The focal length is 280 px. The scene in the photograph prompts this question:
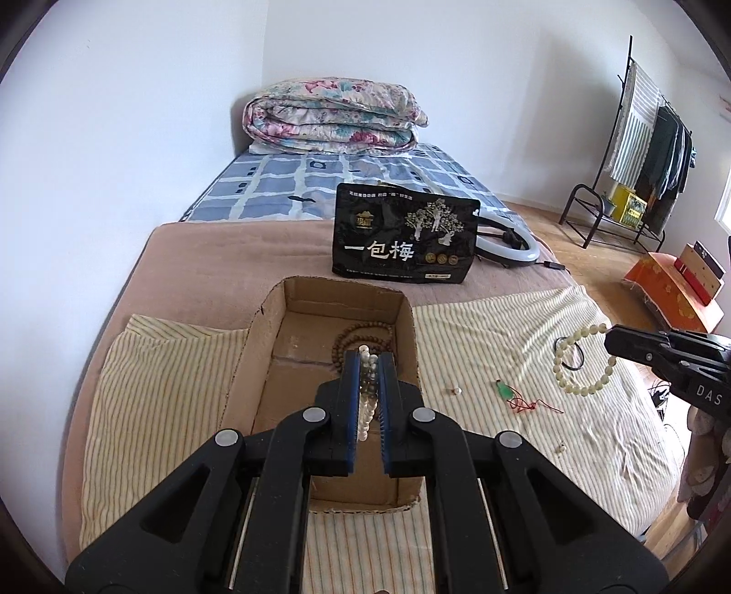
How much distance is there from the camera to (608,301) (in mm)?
1090

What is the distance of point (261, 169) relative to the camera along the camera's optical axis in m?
0.861

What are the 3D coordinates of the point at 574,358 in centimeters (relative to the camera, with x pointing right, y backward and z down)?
(35.2, -37.4, 12.1)

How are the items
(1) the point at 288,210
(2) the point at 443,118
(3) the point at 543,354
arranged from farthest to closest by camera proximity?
(2) the point at 443,118, (1) the point at 288,210, (3) the point at 543,354

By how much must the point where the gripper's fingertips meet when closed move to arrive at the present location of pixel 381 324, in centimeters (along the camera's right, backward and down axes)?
(2.0, -24.6, 1.4)

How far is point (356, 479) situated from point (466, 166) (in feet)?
6.057

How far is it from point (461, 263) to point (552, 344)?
21.5cm

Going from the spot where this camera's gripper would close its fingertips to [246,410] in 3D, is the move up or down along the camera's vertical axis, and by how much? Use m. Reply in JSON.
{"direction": "down", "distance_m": 0.087}

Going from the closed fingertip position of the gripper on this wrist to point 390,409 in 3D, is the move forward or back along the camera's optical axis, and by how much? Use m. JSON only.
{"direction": "back", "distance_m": 0.048}

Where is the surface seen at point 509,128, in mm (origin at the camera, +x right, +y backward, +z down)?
(935, -1460, -1047)

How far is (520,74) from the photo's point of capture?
47.00 inches

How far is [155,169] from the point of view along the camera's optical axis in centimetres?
43.8

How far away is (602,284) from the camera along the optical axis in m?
1.201

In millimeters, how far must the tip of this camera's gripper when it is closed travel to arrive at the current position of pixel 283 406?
198

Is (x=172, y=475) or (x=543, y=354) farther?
(x=543, y=354)

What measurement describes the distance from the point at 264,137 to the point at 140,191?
0.663m

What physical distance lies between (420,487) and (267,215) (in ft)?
1.963

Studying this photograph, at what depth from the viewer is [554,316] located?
0.438 m

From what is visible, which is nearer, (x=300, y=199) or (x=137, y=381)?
(x=137, y=381)

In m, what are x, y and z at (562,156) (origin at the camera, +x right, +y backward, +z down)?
(1.478, -1.580, -0.990)

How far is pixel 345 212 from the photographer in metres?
0.415

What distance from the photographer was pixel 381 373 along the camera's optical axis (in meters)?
0.103

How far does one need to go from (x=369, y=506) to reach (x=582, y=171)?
2548 millimetres

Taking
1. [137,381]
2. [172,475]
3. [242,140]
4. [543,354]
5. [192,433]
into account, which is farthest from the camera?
[242,140]

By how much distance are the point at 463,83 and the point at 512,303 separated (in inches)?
58.81

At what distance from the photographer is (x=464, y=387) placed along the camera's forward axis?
32.8 cm

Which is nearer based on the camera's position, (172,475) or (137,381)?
(172,475)
